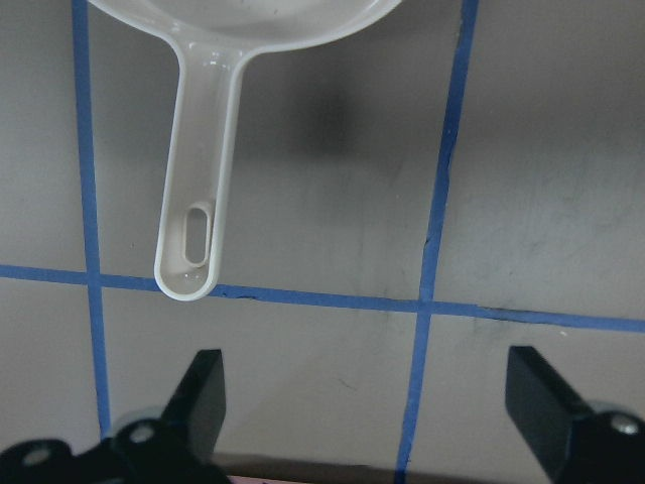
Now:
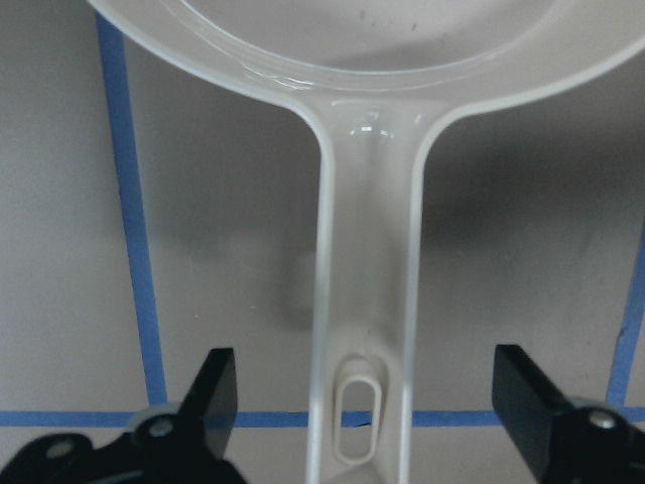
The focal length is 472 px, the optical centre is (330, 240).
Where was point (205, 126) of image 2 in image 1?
[138, 65]
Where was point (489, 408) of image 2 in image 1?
[332, 292]
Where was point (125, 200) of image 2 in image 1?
[81, 112]
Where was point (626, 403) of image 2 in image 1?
[434, 298]
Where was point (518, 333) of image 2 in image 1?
[353, 234]
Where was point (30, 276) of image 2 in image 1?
[12, 162]
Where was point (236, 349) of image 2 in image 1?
[152, 229]
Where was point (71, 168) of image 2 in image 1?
[46, 87]
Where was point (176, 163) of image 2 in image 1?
[118, 89]
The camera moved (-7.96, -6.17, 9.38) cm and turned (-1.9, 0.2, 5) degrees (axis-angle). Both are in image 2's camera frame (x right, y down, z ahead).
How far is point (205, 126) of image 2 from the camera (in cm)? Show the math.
In image 1: (138, 65)
Lens distortion: small
With the camera's turn undone = (138, 65) rotated by (1.9, -0.2, -5) degrees = (118, 65)
Shift in x = 118 − 205 = -87 px
Pixels from centre = 118 − 330 = -212 px
Depth = (focal length × move right − pixels from centre × move ahead) / shift = (472 × (-7.96) − (-212) × 9.38) / (-87) = (-3757.12 − (-1988.56)) / (-87) = -1768.56 / (-87) = 20.3 cm
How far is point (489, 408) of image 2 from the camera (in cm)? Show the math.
In image 1: (332, 292)
Lens distortion: small
With the camera's turn undone = (332, 292) rotated by (1.9, -0.2, -5) degrees = (334, 276)
Shift in x = 334 − 489 = -155 px
Pixels from centre = 334 − 330 = 4 px
Depth = (focal length × move right − pixels from centre × move ahead) / shift = (472 × (-7.96) − 4 × 9.38) / (-155) = (-3757.12 − 37.52) / (-155) = -3794.64 / (-155) = 24.5 cm
